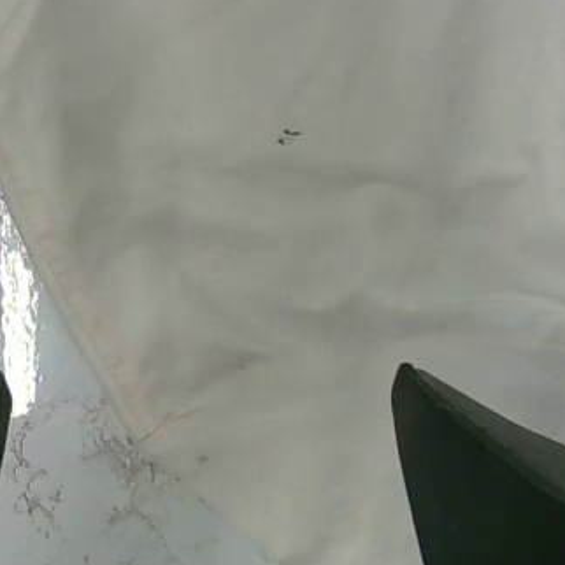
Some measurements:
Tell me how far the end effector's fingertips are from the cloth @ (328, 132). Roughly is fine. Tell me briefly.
Looks like 155 millimetres.
